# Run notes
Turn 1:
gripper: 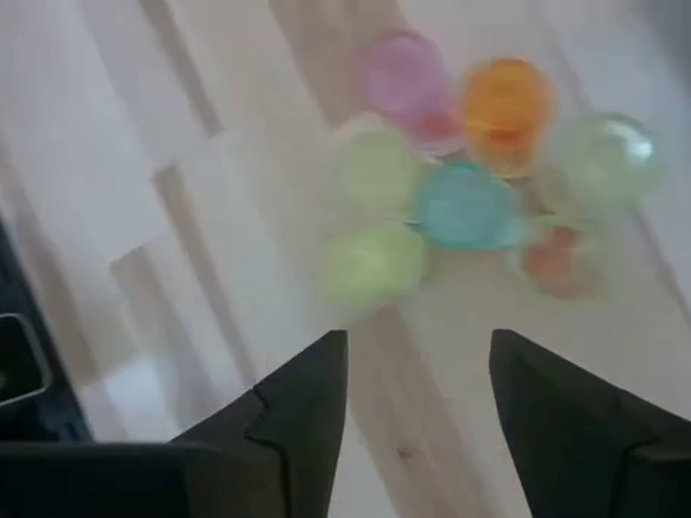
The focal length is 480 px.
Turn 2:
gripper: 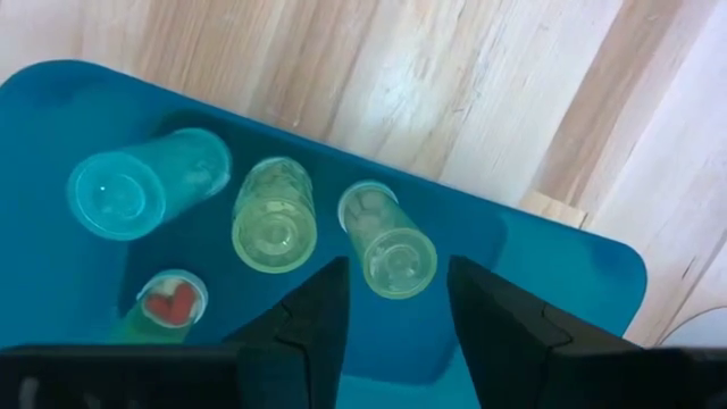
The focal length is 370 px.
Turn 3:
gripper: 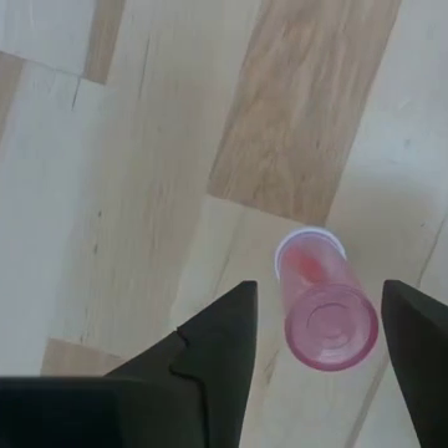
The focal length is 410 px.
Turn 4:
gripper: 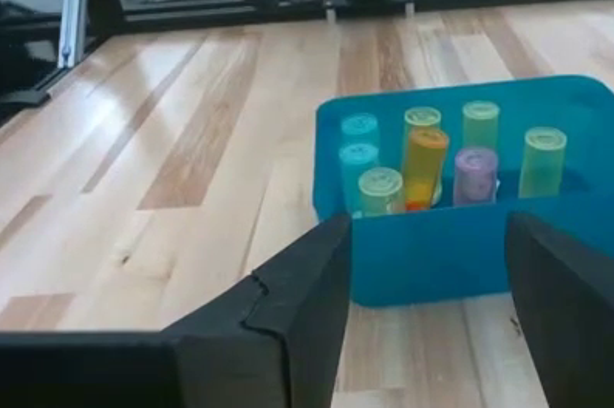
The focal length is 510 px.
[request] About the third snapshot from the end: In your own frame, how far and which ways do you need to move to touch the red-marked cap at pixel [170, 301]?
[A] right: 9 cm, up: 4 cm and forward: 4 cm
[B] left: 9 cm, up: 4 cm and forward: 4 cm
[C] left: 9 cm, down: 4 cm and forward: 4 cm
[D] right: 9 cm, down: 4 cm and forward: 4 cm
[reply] [C] left: 9 cm, down: 4 cm and forward: 4 cm
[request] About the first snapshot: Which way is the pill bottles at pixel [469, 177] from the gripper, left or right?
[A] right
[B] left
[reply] [A] right
